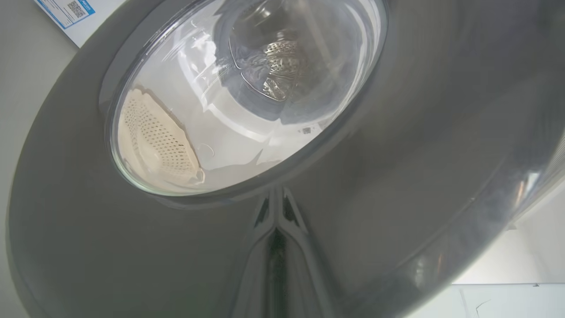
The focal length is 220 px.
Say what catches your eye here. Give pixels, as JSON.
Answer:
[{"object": "large round washing machine door", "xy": [397, 154]}]

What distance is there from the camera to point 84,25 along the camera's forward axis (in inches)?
15.94
